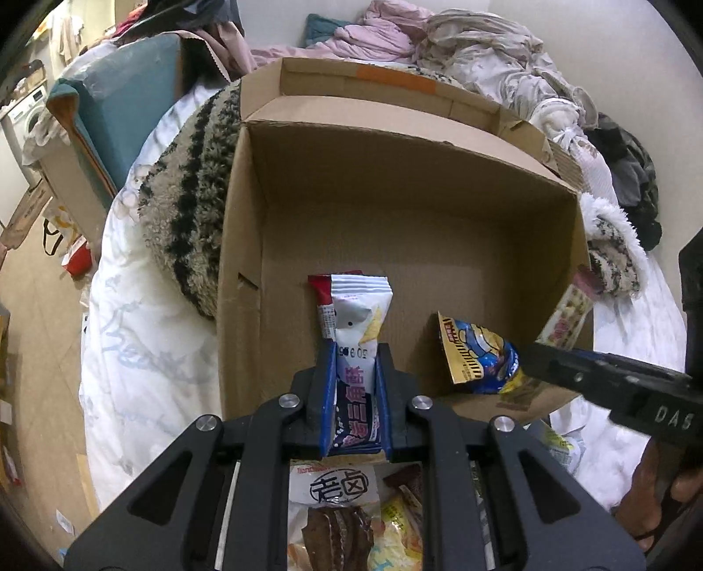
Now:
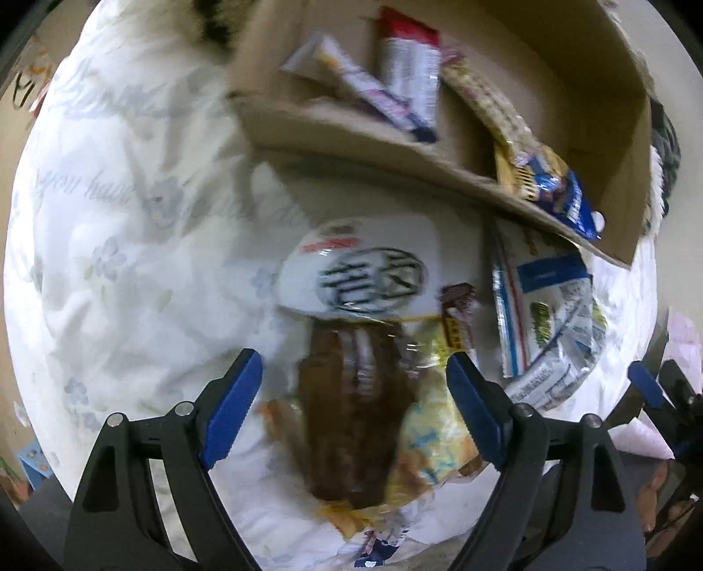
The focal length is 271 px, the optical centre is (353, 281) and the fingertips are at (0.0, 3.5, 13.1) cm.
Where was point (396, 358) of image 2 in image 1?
[358, 524]
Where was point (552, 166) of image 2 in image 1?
[491, 344]
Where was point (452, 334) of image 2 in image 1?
[408, 499]
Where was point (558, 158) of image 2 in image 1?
[494, 335]
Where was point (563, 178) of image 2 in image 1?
[500, 351]
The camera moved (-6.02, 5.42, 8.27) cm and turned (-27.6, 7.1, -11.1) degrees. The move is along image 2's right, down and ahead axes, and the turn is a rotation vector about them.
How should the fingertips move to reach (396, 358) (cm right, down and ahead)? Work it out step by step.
Match in image 1: (358, 524)
Lens distortion: too large to triangulate
Depth ≈ 11.0 cm
Right of the camera ≈ 1.8 cm
Down from the camera ≈ 3.3 cm
From the fingertips = (right, down, depth) − fingertips = (1.8, 3.3, 11.0) − (0.0, 3.5, 13.1) = (1.8, -0.2, -2.1) cm
Between the fingers? yes
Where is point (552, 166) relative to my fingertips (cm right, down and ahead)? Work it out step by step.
Match in image 1: (491, 344)
Lens distortion: too large to triangulate
Depth ≈ 14.3 cm
Right of the camera ≈ 14.4 cm
Down from the camera ≈ -8.3 cm
From the fingertips = (right, down, depth) − fingertips = (14.4, -8.3, 14.3) − (0.0, 3.5, 13.1) = (14.4, -11.8, 1.2) cm
Between the fingers? no
